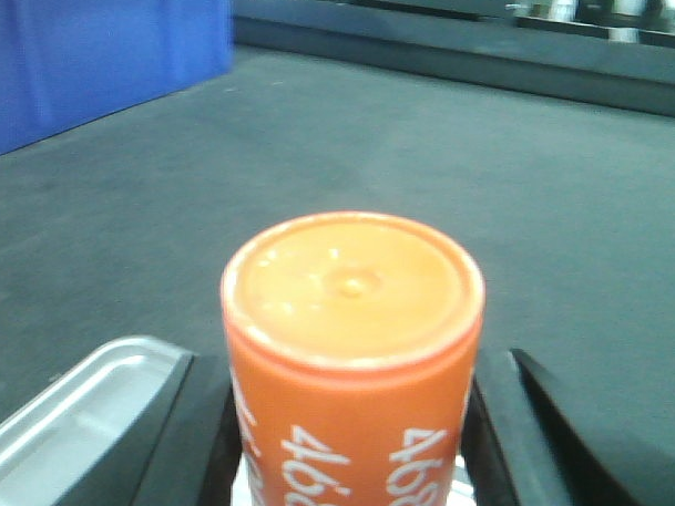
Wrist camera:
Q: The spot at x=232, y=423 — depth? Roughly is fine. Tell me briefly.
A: The spot at x=232, y=423 sits about 9 centimetres away.
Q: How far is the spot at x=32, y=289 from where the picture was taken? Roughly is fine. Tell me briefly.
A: Looks like 32 centimetres.
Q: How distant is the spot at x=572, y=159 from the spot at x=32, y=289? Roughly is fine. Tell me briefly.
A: About 49 centimetres.
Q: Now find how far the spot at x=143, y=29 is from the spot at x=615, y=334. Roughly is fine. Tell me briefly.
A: About 53 centimetres.
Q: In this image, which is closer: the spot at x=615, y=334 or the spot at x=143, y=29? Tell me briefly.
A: The spot at x=615, y=334 is nearer the lens.
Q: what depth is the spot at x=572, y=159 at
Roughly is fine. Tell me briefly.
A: It's 56 centimetres away.
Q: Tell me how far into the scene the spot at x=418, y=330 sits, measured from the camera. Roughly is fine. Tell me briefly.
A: Depth: 7 centimetres.
